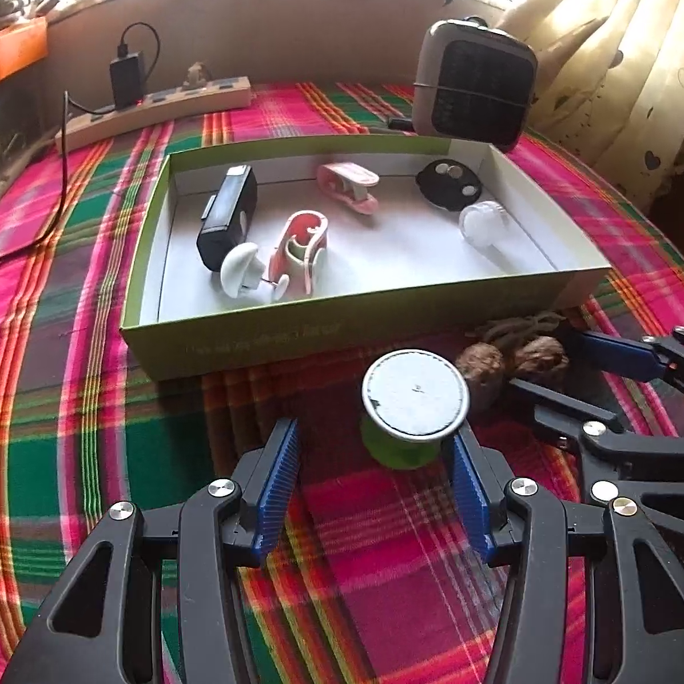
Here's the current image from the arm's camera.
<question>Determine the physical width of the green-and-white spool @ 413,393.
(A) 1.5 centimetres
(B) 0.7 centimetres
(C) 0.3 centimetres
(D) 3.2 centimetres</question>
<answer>(D) 3.2 centimetres</answer>
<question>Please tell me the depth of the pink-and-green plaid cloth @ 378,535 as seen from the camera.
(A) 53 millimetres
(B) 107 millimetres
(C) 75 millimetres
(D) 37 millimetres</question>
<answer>(B) 107 millimetres</answer>
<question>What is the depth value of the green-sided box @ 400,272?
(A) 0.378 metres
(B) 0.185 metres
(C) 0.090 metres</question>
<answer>(B) 0.185 metres</answer>
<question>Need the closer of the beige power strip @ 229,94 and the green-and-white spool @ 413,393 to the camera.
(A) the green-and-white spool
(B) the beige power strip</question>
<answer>(A) the green-and-white spool</answer>
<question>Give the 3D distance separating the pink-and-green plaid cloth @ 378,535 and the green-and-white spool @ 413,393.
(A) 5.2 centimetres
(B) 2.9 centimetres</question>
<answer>(A) 5.2 centimetres</answer>
